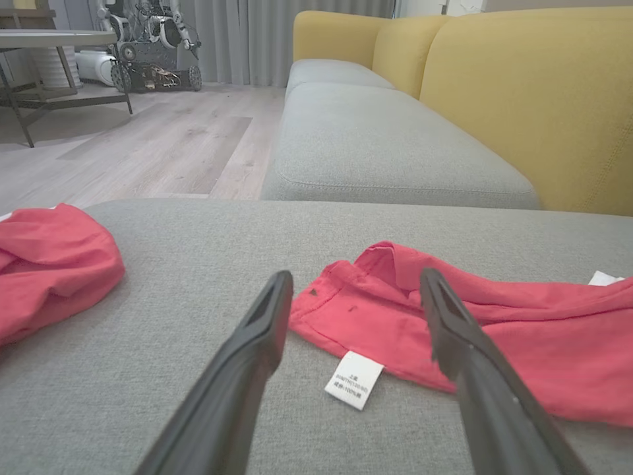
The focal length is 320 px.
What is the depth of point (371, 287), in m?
0.246
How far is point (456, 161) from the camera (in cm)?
66.2
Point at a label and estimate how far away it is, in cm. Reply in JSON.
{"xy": [349, 386], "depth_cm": 19.5}
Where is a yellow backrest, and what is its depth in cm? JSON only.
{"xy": [613, 96], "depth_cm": 54.3}
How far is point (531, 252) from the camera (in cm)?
34.2
